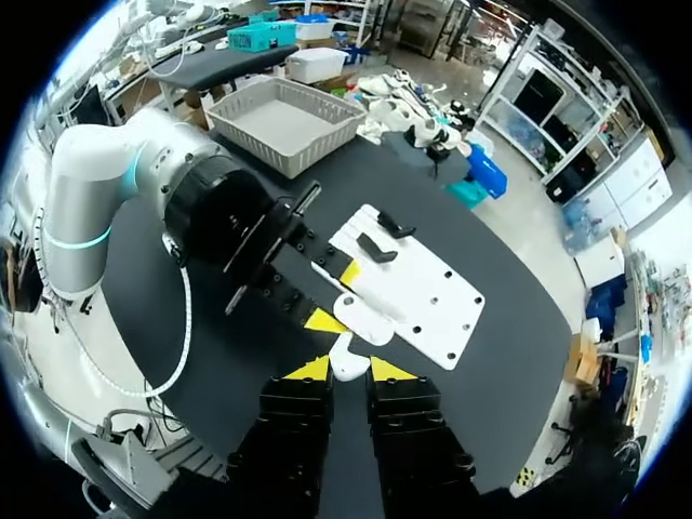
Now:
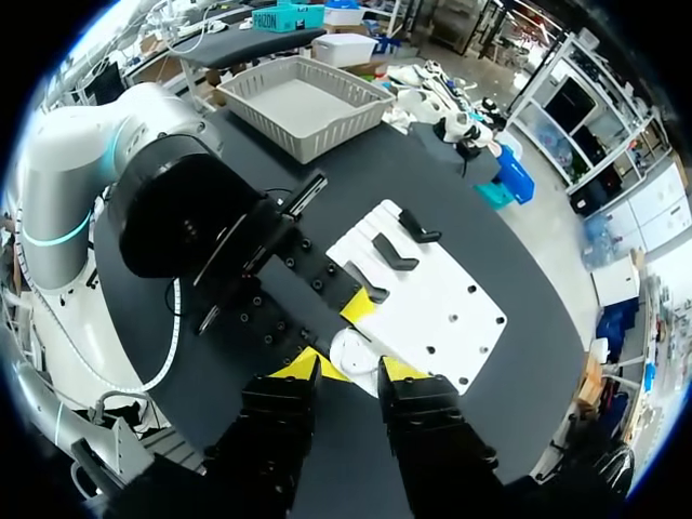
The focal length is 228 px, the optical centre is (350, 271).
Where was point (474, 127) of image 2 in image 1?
[442, 130]
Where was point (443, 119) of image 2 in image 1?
[413, 126]
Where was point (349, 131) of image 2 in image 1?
[329, 146]
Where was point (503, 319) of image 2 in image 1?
[481, 299]
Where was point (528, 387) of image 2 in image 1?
[515, 359]
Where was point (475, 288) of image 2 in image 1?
[451, 273]
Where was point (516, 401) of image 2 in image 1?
[506, 373]
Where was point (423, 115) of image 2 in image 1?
[394, 124]
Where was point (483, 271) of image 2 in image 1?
[459, 259]
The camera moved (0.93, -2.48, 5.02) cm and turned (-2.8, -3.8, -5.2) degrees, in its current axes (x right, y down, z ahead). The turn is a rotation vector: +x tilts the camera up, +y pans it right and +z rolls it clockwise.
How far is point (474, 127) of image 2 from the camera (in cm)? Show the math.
Same point in image 1: (442, 130)
Lens distortion: too large to triangulate
Depth: about 57.6 cm
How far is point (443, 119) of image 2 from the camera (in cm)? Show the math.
Same point in image 1: (413, 126)
Lens distortion: too large to triangulate
Depth: about 57.2 cm
